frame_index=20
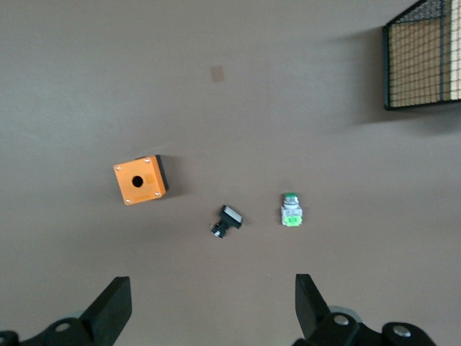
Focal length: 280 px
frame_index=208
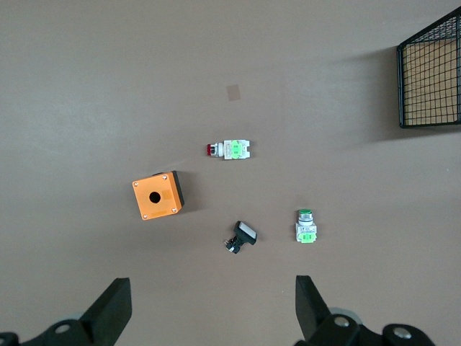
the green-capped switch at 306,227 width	1.6 inches
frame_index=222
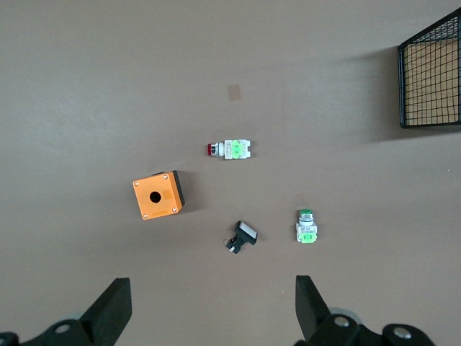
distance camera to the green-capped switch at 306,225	21.8 inches
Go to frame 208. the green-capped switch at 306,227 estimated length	2.7 inches
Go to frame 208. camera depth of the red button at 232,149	21.2 inches
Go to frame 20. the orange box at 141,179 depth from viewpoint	20.3 inches
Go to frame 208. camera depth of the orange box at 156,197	20.9 inches
